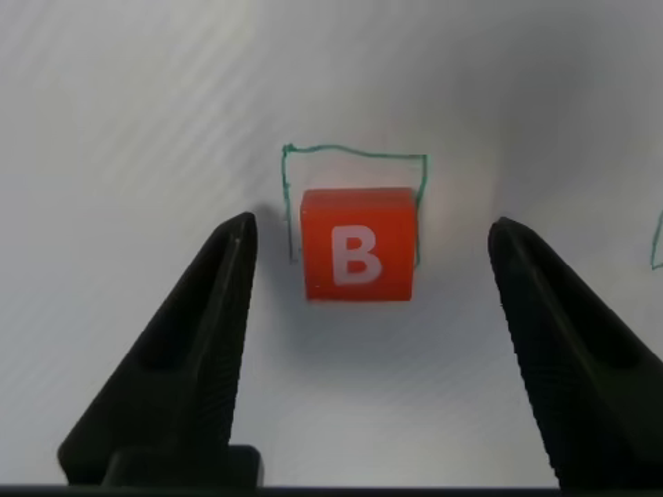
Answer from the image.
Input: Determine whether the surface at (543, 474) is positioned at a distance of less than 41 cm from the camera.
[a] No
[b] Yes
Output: b
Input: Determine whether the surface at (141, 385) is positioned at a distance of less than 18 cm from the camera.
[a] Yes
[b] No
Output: a
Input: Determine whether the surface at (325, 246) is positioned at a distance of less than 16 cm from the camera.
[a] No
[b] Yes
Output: b
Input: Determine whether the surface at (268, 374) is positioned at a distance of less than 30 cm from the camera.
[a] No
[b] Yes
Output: b
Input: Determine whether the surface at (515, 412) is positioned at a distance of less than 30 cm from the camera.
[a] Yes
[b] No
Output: a
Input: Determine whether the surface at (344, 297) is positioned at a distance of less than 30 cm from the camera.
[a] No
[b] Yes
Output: b
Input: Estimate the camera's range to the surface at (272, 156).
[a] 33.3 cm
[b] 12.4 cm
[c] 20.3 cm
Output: b
